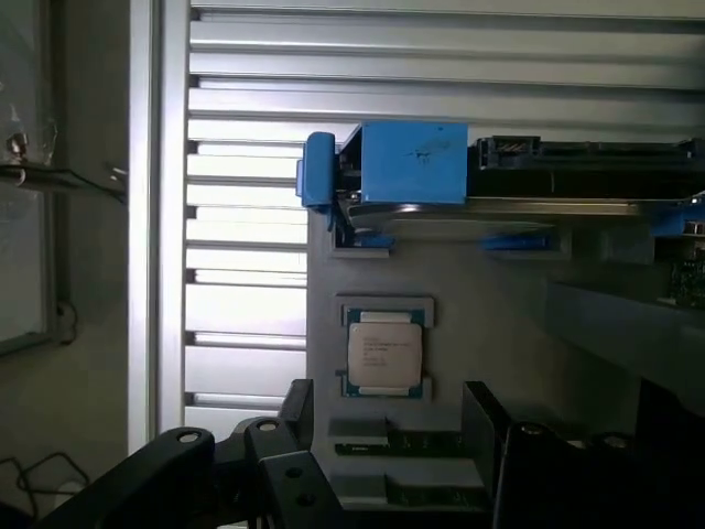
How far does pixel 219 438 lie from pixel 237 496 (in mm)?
194

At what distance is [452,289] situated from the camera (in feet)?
0.855

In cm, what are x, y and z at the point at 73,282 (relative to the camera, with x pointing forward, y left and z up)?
(111.7, 72.3, -3.4)

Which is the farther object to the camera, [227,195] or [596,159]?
[227,195]

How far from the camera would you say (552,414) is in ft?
0.860

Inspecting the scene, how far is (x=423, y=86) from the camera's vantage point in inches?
10.35

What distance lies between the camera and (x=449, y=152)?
105 mm

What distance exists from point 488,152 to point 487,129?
168 mm

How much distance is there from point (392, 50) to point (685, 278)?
206 millimetres

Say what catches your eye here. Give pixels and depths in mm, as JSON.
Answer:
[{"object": "floor", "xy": [93, 330], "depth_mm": 1124}]

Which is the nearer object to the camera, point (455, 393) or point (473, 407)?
point (473, 407)

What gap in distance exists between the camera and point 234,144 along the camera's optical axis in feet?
0.881

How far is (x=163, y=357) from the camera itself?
0.277 meters

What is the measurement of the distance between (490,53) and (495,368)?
0.626 feet

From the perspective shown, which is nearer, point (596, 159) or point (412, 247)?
point (596, 159)

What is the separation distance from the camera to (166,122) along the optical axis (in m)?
0.268

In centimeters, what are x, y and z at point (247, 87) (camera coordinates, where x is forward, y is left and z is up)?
(26.6, 6.4, 11.2)

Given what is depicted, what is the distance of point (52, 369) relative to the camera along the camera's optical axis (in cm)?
113.9
